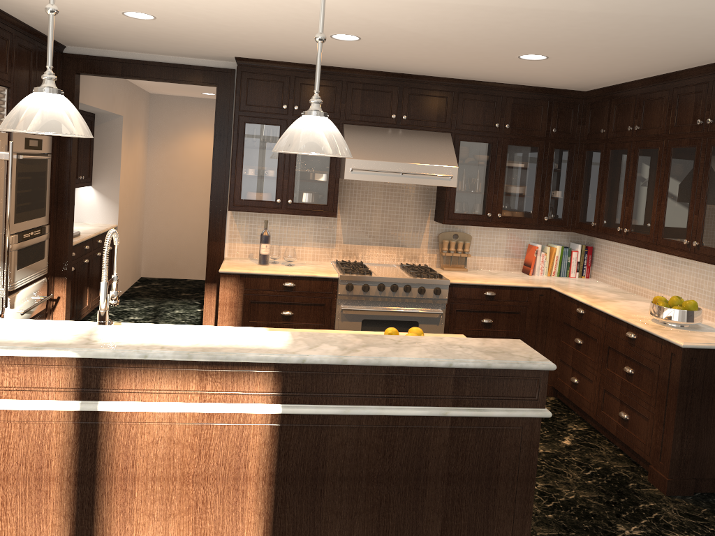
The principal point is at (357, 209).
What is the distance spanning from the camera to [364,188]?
554cm

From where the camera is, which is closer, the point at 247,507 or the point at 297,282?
the point at 247,507

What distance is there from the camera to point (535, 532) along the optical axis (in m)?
3.12

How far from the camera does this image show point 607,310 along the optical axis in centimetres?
433

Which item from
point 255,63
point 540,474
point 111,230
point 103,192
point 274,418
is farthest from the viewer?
point 103,192

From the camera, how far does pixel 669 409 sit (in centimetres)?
362

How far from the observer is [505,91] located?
5.35m

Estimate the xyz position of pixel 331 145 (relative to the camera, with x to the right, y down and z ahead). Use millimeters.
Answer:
(-98, -241, 2309)

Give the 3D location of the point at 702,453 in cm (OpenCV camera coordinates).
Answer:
(203, 143, 363)

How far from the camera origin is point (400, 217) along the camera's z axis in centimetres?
560

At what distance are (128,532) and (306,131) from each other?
1.56 meters

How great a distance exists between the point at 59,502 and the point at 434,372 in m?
1.38

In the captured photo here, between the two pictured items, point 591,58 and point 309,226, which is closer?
point 591,58

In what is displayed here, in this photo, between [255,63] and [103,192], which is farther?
[103,192]

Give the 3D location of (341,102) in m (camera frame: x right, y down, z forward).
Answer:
(-0.14, -0.89, 5.15)

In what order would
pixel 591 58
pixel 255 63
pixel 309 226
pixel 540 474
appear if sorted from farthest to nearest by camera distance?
pixel 309 226
pixel 255 63
pixel 591 58
pixel 540 474

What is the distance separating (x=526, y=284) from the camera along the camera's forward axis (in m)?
5.17

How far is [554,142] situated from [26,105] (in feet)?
14.4

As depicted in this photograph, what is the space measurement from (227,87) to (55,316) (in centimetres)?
244

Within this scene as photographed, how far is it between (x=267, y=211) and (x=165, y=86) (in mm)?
3270

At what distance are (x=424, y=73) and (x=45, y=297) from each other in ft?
11.5

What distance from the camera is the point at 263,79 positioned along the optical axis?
5.04 meters

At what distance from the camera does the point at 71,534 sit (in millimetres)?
2141
